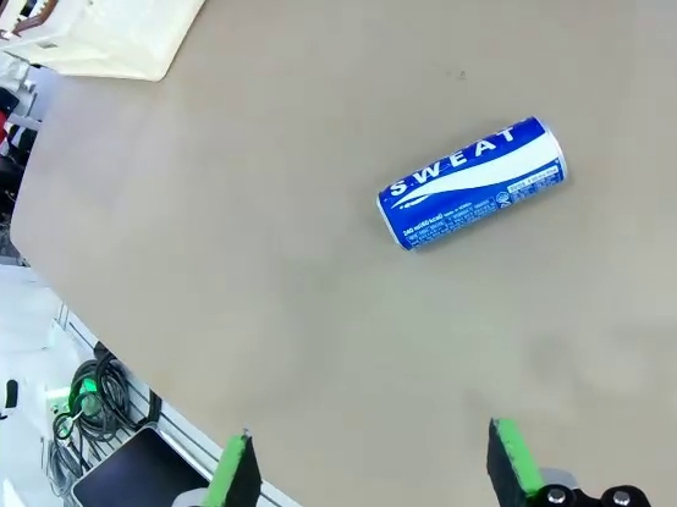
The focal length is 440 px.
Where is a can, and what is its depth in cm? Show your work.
Pixel: (471, 182)
Opposite edges: (457, 151), (487, 215)
Apparent span = √((487 − 457)² + (215 − 151)²) = 71 px
True span ≈ 5.0 cm
Depth = focal length × true span / apparent span = 440 × 5.0 / 71 = 31.0 cm
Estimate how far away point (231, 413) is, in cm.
40.9
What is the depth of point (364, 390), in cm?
36.0
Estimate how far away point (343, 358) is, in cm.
36.8
